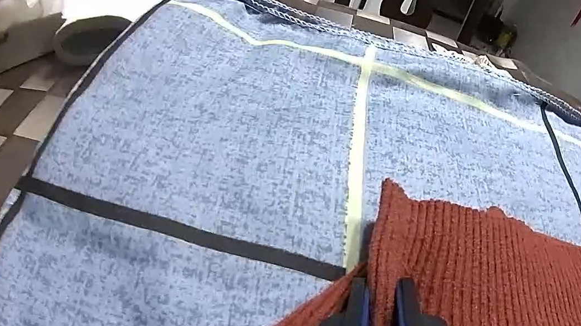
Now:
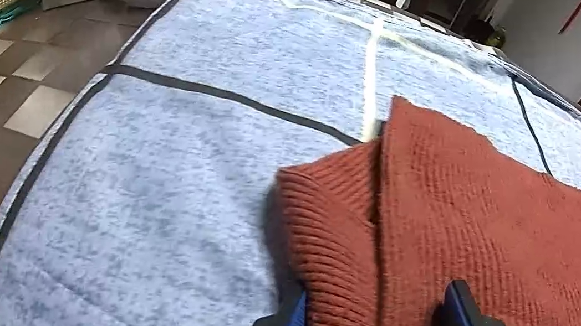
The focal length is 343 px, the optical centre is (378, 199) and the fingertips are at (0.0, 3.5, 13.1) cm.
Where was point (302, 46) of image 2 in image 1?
[264, 106]
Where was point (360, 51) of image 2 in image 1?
[345, 99]
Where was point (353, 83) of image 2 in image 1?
[333, 161]
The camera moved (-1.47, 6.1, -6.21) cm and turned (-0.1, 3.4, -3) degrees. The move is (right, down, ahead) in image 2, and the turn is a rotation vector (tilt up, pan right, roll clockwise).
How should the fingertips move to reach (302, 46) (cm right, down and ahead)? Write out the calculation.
Same point in image 1: (264, 106)
Lens distortion: significant, but it mostly cancels in the depth
With the camera's turn undone = (264, 106) rotated by (0.1, -3.4, 3) degrees = (246, 97)
Parallax in x = 246 − 302 = -56 px
Pixels from centre = 246 − 378 = -132 px
Depth = (focal length × move right − pixels from centre × move ahead) / parallax = (343 × (-1.47) − (-132) × (-6.21)) / (-56) = (-504.21 − 819.72) / (-56) = -1323.93 / (-56) = 23.6 cm
Right of the camera ≈ -5.7 cm
Down from the camera ≈ -11.6 cm
Offset = (right, down, depth) − fingertips = (-5.7, -11.6, 23.6) − (0.0, 3.5, 13.1) = (-5.7, -15.1, 10.5) cm
Is that point where the fingertips would close? no
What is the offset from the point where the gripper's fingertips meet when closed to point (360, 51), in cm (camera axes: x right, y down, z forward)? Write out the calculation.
Same point in image 1: (345, 99)
Lens distortion: too large to triangulate
Estimated depth ≈ 26.8 cm
Right of the camera ≈ -1.6 cm
Down from the camera ≈ -12.5 cm
Offset = (right, down, depth) − fingertips = (-1.6, -12.5, 26.8) − (0.0, 3.5, 13.1) = (-1.6, -16.0, 13.7) cm
Is that point where the fingertips would close? no
